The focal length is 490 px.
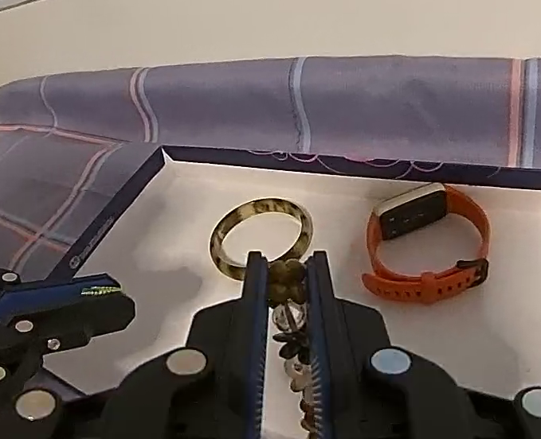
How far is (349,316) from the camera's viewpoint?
0.10 m

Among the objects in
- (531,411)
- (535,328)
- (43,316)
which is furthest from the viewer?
(535,328)

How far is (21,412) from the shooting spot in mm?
69

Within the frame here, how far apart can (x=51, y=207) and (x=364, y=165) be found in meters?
0.27

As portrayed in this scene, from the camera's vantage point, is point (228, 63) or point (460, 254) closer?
point (460, 254)

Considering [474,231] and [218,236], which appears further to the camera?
[218,236]

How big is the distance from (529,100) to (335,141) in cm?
15.3

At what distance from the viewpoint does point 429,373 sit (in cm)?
7.9

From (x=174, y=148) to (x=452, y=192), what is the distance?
203mm

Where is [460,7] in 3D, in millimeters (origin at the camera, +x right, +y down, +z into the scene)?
(127, -138, 285)

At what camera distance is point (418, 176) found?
27.3 cm

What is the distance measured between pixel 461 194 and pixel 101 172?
29.7 centimetres

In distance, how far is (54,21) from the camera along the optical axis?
1.548 feet

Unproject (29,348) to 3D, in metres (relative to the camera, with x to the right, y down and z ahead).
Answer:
(-0.087, 0.050, 0.159)

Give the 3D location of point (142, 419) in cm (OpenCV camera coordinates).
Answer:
(-1.9, 3.1, 6.9)

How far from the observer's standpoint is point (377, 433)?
72 mm

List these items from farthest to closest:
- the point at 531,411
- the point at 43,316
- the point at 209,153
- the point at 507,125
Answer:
the point at 209,153 > the point at 507,125 > the point at 43,316 > the point at 531,411

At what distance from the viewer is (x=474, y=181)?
0.842 feet

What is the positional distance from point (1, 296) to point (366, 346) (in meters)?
0.16

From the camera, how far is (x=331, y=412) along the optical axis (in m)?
0.08

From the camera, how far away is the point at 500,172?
0.25 m

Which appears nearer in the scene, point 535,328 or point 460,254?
point 535,328

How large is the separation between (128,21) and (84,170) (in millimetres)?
149
